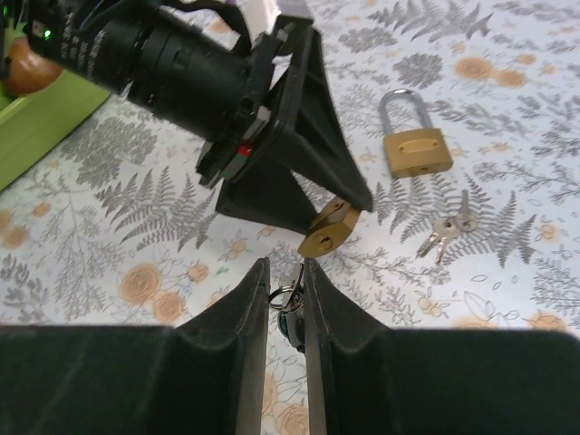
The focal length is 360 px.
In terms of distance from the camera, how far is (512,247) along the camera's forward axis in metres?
0.293

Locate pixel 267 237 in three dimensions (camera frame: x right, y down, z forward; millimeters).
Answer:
(-21, 15, 336)

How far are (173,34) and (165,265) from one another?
214 mm

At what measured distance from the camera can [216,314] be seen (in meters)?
0.087

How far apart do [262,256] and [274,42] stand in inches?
7.08

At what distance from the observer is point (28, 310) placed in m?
0.339

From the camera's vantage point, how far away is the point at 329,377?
51 mm

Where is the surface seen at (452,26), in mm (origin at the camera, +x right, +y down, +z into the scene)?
(206, -247, 447)

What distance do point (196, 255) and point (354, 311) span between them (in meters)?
0.270

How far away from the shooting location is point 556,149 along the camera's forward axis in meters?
0.333

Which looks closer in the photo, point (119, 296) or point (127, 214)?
point (119, 296)

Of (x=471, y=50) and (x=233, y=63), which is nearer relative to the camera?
(x=233, y=63)

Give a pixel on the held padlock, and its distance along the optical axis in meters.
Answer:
(328,232), 0.223 meters

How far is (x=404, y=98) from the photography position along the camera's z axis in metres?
0.399

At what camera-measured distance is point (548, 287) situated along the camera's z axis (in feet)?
0.895

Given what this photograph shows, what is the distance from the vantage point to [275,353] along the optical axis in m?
0.282

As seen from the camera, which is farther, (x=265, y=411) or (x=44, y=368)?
(x=265, y=411)

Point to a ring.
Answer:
[289,290]

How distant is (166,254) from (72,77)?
0.250 m
